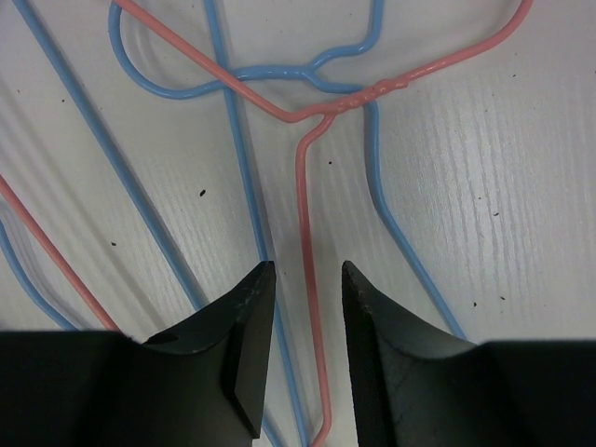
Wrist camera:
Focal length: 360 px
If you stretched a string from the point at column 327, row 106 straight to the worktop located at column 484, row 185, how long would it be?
I'd say 7.2cm.
